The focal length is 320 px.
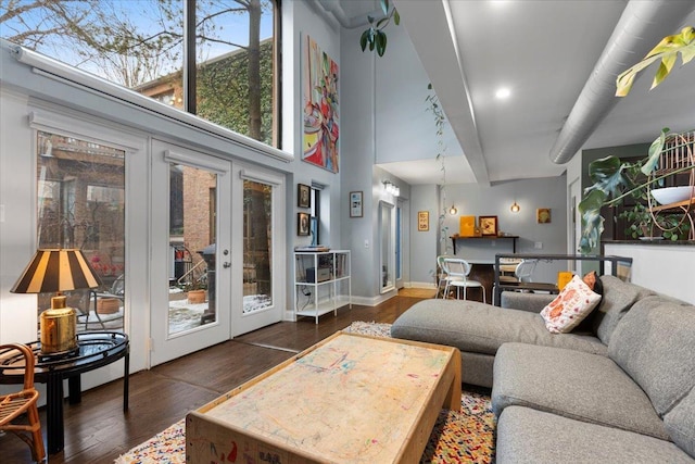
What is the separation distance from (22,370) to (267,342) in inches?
82.6

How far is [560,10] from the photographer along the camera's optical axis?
1922mm

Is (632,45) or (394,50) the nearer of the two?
(632,45)

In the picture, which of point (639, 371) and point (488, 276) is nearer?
point (639, 371)

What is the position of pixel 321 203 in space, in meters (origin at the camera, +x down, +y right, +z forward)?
(-0.48, -0.43, 5.45)

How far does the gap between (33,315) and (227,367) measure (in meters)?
1.41

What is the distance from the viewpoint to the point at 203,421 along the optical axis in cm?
123

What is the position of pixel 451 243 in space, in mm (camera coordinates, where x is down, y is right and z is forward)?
(278, 2417, 7488)

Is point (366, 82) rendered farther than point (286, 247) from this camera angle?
Yes

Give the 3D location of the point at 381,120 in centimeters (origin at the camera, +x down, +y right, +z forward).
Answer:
(-192, 59, 551)

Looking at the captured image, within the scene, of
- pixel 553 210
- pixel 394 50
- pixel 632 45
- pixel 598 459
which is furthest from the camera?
pixel 553 210

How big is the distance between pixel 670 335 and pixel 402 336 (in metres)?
1.54

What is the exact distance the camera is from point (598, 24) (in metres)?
2.03

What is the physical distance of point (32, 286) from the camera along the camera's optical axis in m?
1.75

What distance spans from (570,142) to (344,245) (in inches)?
138

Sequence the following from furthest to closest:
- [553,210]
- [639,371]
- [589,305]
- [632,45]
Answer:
1. [553,210]
2. [589,305]
3. [632,45]
4. [639,371]

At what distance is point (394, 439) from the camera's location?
1182 mm

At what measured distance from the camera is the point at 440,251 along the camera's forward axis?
24.5ft

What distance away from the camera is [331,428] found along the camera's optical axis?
125cm

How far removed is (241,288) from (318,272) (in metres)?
1.13

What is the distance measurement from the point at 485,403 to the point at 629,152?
4.30 meters

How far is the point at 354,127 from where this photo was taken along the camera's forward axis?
18.6ft

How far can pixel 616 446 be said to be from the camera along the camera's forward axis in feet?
3.49
